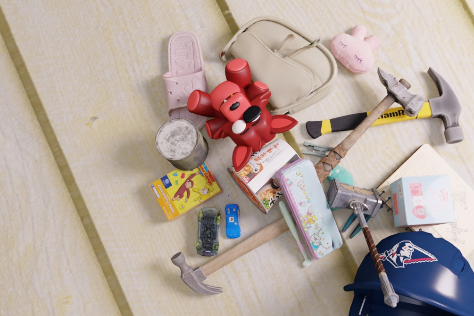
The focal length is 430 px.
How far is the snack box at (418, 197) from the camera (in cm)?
84.6
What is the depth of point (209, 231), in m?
0.91
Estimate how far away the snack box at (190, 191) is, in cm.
93.1
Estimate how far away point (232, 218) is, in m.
0.89
